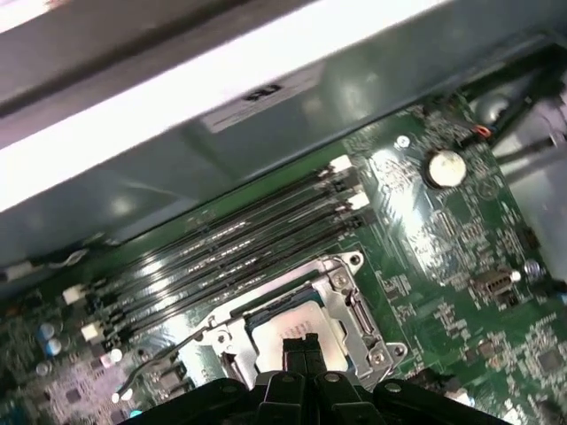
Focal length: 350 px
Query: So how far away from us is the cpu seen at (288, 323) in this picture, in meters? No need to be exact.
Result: Roughly 0.18 meters from the viewpoint.
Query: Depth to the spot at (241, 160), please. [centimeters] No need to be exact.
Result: About 14 centimeters from the camera.
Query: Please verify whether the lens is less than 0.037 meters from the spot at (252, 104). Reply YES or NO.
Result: NO
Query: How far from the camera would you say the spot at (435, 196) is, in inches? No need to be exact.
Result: 8 inches.
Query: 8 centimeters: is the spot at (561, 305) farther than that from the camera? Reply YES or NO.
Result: YES
